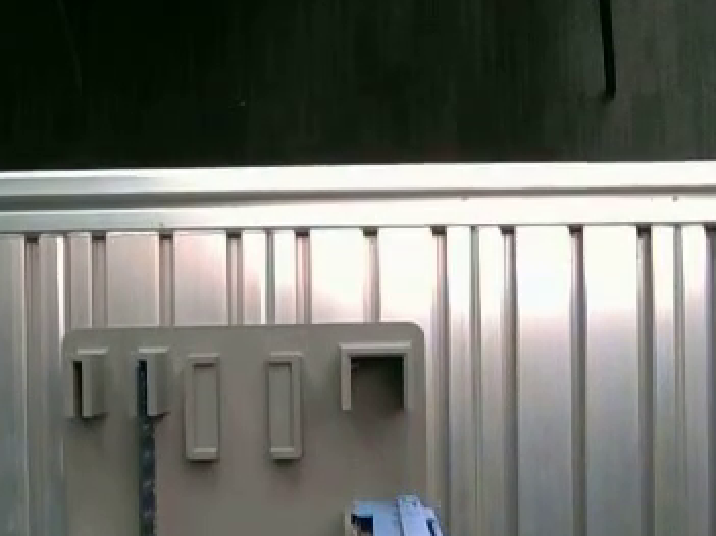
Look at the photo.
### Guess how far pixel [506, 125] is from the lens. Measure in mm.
Somewhere near 1288 mm.

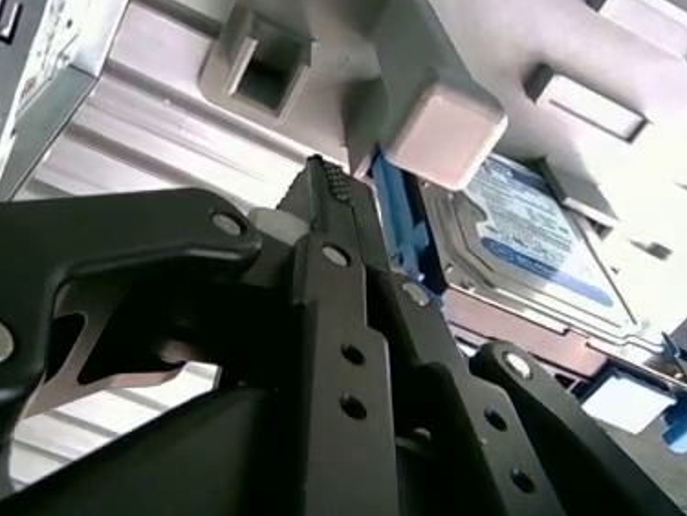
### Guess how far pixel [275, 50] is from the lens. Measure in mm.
Somewhere near 321 mm.

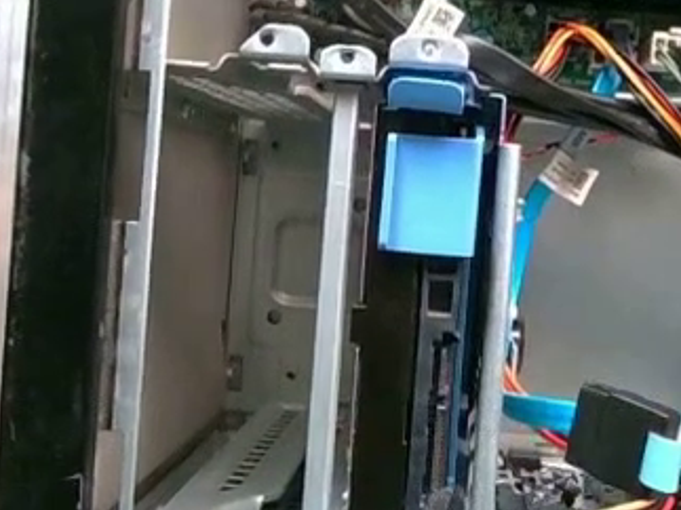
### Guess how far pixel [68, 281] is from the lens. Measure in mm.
Somewhere near 177 mm.

